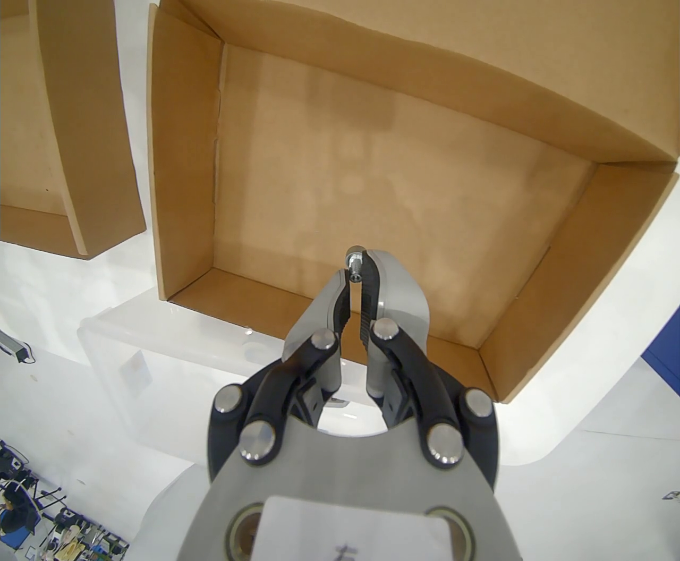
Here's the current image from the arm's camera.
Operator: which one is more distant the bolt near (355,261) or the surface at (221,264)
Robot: surface at (221,264)
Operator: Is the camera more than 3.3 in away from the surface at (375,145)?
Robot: yes
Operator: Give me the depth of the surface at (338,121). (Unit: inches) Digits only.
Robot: 7.7
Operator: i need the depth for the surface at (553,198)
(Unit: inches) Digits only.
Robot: 8.0
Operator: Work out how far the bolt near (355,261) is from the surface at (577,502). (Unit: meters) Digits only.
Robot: 2.657
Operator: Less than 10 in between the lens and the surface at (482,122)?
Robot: yes
